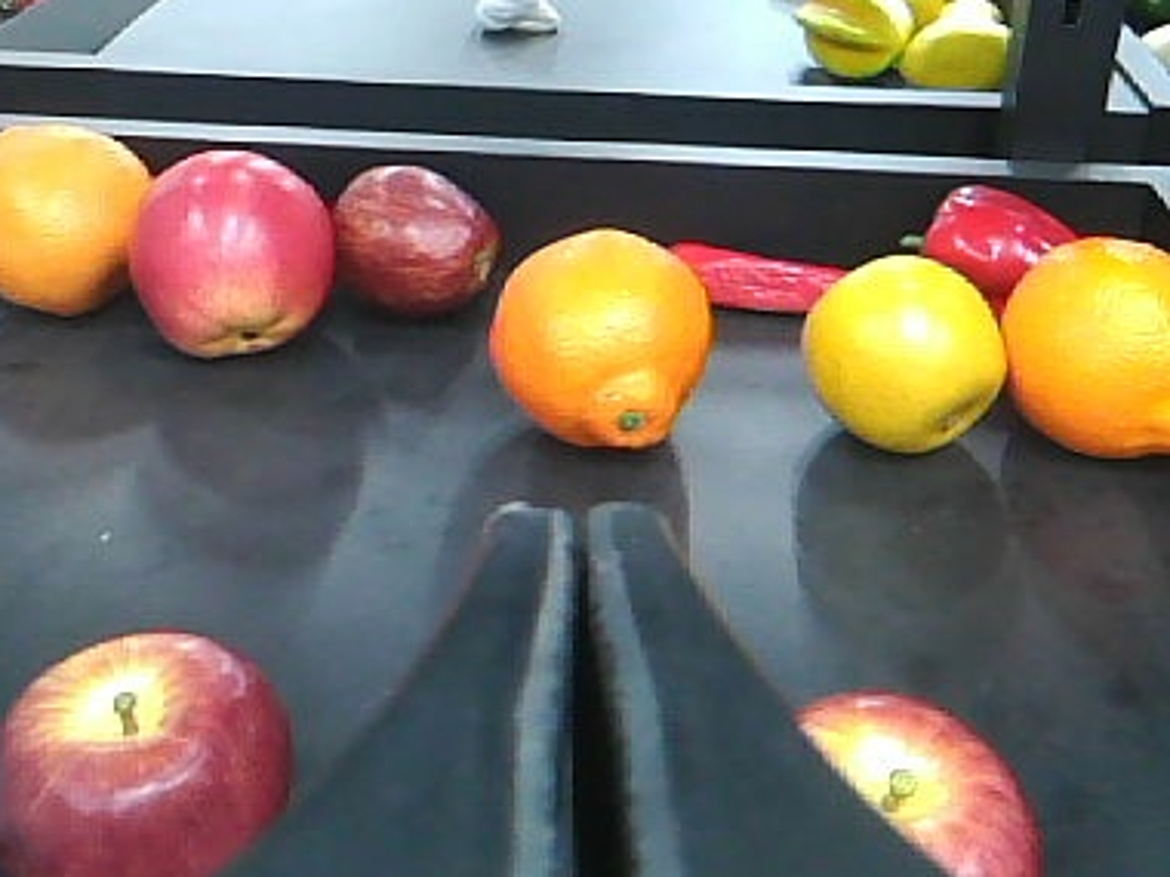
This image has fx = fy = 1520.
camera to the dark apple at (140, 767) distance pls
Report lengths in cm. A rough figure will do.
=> Around 38 cm.
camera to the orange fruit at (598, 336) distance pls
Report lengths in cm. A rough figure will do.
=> Around 61 cm.
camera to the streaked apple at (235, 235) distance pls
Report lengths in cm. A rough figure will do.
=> Around 68 cm.
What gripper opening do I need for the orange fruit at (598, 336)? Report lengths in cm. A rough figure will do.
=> 9 cm or so.
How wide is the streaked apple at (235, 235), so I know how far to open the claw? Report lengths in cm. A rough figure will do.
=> About 9 cm, judging by the image.
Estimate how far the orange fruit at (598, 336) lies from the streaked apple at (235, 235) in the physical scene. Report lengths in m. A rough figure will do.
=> Somewhere around 0.18 m.
